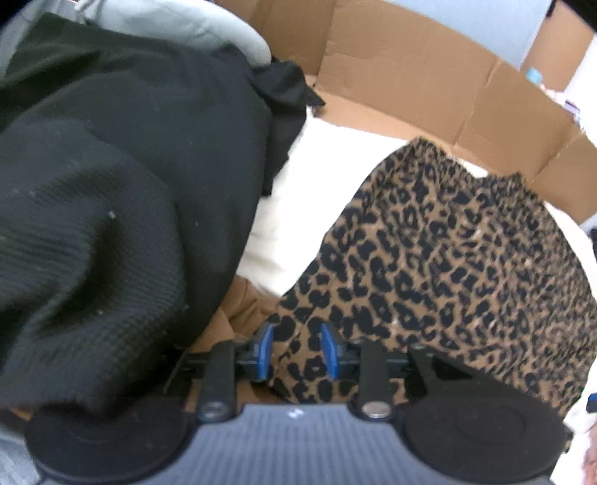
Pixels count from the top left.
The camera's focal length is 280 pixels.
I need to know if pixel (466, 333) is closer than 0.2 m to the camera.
no
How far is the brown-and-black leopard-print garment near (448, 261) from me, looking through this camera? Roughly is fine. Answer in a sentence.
I'd say 0.27 m.
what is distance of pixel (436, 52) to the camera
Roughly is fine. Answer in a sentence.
The camera is 0.31 m from pixel (436, 52).
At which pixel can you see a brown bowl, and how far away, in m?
There isn't a brown bowl in this view.
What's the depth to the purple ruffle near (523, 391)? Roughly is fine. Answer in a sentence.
I can't find the purple ruffle in this picture.
